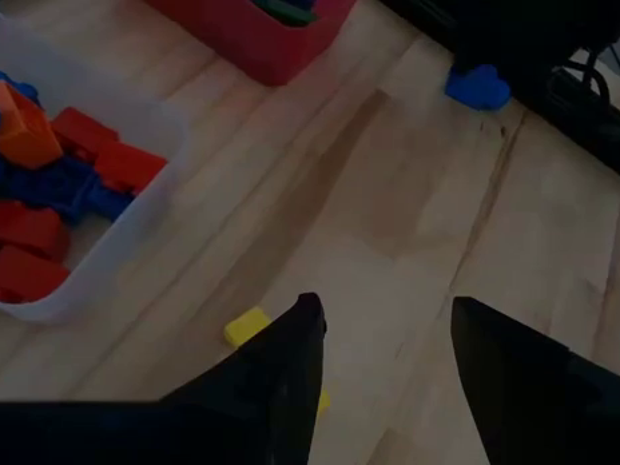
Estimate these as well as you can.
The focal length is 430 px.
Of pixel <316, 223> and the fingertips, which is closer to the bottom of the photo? The fingertips
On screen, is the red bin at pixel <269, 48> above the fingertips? Yes
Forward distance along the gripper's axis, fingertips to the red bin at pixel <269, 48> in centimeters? 25.8 centimetres
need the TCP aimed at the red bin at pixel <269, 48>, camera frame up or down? Up
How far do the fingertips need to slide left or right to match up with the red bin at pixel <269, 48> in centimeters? 7.5 centimetres left
